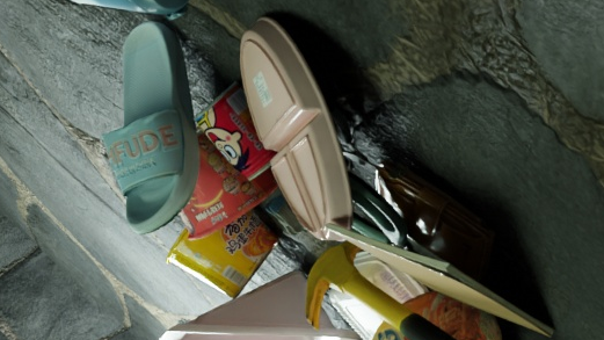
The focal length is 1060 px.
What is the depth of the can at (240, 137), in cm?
119.5
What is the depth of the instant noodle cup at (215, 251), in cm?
148.4
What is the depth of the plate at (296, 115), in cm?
104.0
